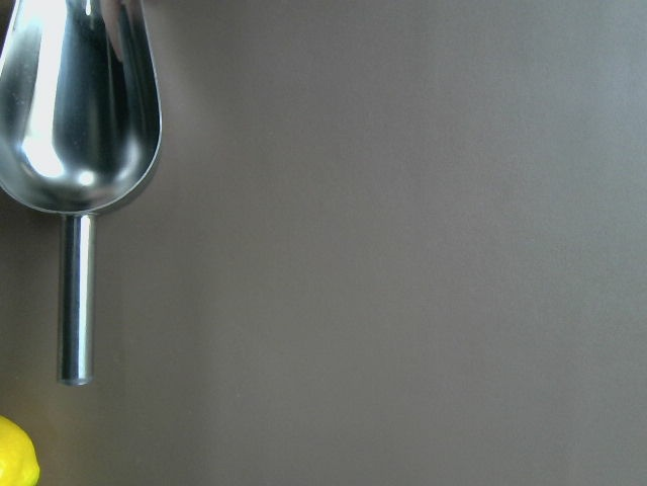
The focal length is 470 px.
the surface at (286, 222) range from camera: 31.4 cm
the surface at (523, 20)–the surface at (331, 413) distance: 29.8 cm
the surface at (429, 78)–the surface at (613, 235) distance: 17.1 cm
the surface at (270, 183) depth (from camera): 31.1 cm
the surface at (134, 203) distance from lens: 30.6 cm
